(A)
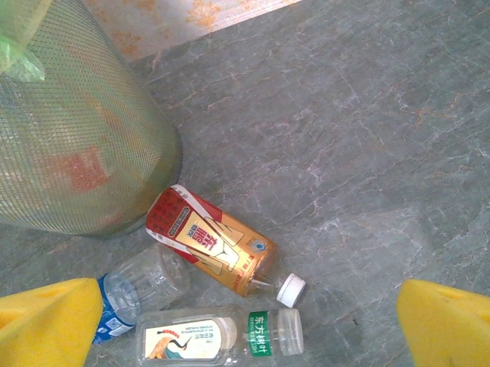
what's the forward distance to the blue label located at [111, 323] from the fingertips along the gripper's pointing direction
14.6cm.
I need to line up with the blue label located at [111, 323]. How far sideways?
Left by 14.3cm.
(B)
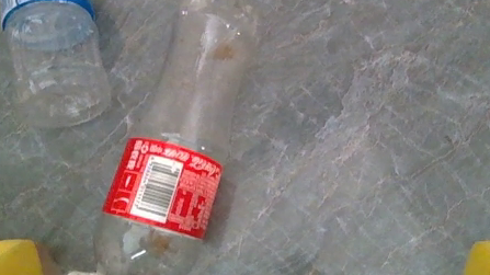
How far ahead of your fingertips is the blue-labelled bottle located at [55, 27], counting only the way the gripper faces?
21.5cm.
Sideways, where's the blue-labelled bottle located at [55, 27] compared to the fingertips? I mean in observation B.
Left by 13.4cm.
